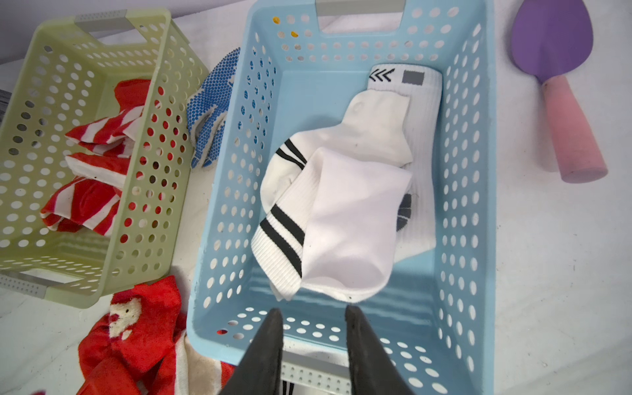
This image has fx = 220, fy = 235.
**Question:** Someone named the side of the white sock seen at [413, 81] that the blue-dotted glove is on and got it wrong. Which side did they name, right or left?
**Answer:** Right

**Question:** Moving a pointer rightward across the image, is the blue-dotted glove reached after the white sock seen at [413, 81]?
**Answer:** No

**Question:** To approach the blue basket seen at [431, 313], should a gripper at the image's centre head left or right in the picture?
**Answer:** Right

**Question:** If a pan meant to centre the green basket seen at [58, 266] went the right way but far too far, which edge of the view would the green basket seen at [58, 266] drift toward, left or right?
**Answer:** Right

